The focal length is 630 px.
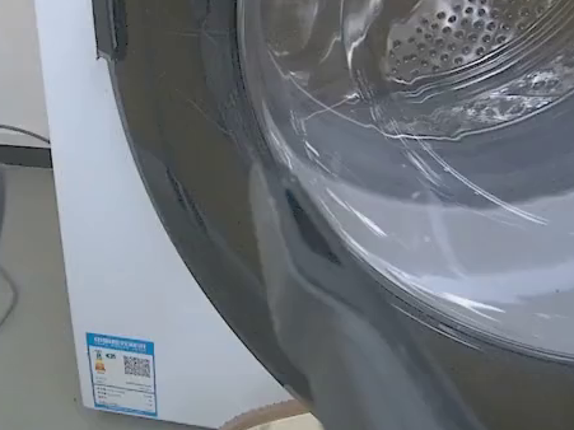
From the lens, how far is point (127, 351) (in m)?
0.61

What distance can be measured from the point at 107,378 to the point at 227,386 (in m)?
0.12

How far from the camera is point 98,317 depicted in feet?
1.92

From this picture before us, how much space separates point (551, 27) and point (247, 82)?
212 millimetres

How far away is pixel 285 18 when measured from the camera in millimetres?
444

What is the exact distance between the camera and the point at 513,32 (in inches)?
18.36

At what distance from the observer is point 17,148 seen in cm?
109.7

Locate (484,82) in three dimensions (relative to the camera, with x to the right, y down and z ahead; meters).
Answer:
(0.140, -0.098, 0.484)

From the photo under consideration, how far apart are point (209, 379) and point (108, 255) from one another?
0.547ft

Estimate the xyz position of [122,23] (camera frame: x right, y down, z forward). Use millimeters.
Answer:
(-106, -125, 386)

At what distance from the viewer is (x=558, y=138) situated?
0.49 meters

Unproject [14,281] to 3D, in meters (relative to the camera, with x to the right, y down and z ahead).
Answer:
(-0.393, 0.102, 0.860)

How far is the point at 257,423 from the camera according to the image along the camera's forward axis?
1.726 ft

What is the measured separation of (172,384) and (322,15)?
0.39m

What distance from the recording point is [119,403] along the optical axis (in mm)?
656

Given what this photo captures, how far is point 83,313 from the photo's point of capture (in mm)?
582
